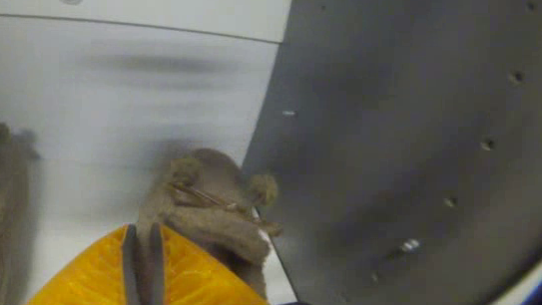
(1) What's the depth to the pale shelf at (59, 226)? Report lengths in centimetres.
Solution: 20.5 cm
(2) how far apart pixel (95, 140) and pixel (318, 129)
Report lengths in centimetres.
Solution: 19.8 cm
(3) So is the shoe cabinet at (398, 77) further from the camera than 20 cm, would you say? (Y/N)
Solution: N
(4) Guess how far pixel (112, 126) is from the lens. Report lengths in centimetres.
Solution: 26.6 cm
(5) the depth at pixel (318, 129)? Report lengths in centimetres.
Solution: 21.8 cm
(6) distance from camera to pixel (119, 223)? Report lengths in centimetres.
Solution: 23.6 cm
